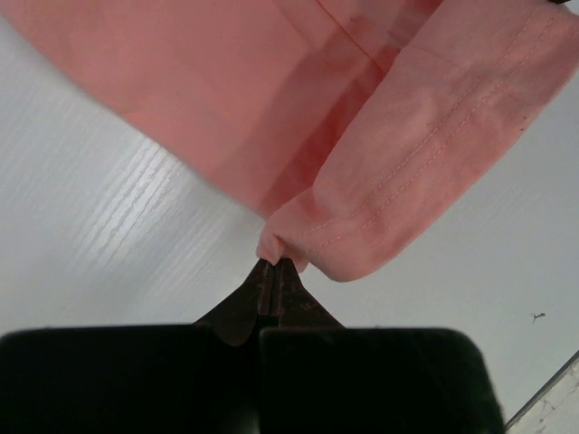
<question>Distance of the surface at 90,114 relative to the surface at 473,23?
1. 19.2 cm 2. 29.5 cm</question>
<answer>1. 19.2 cm</answer>
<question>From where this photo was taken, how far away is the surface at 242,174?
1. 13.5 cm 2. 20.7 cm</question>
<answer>2. 20.7 cm</answer>
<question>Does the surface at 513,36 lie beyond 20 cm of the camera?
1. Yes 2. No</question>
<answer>2. No</answer>
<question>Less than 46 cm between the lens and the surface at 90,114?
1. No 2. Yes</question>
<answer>2. Yes</answer>
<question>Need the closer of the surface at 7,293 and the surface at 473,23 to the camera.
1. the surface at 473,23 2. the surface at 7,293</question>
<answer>1. the surface at 473,23</answer>
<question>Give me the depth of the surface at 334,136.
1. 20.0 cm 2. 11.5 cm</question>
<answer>1. 20.0 cm</answer>
